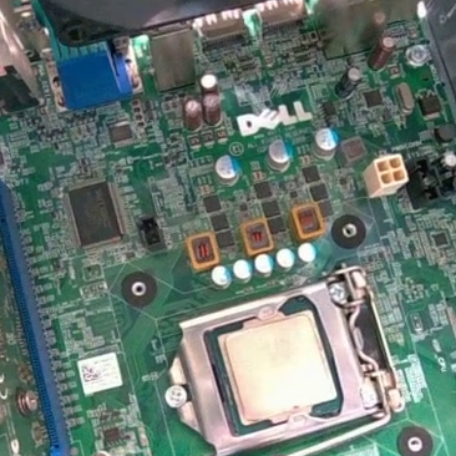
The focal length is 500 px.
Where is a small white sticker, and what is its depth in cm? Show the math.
Location: (101, 374)
Edge pixels: (81, 378), (119, 369)
Size in the image = √((119 - 81)² + (378 - 369)²) = 39 px
Real size ≈ 1.3 cm
Distance from the camera = focal length × real size / size in the image = 500 × 1.3 / 39 = 16.7 cm
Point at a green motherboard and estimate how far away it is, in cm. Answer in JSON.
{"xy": [117, 190], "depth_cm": 17.1}
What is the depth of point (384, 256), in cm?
17.1
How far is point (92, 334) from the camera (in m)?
0.166
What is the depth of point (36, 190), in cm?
17.0
